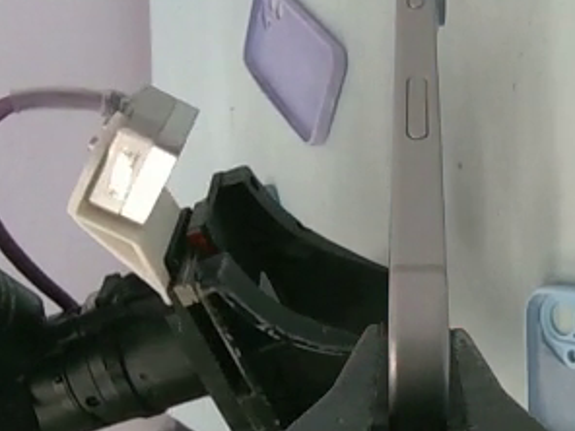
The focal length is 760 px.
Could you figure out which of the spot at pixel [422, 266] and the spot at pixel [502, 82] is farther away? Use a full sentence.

In terms of distance to the camera, between the spot at pixel [422, 266] and the spot at pixel [502, 82] the larger belongs to the spot at pixel [502, 82].

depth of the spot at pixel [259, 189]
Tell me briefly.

The spot at pixel [259, 189] sits 15 inches from the camera.

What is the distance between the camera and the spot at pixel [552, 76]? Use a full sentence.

The camera depth at the spot at pixel [552, 76] is 13 inches.

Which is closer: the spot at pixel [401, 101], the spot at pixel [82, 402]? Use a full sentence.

The spot at pixel [401, 101] and the spot at pixel [82, 402] differ in depth, and the closer of them is the spot at pixel [401, 101].

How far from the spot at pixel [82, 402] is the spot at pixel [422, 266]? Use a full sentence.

The spot at pixel [82, 402] lies at a distance from the spot at pixel [422, 266] of about 10 inches.

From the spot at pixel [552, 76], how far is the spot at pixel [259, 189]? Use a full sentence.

distance from the spot at pixel [552, 76] to the spot at pixel [259, 189] is roughly 6 inches

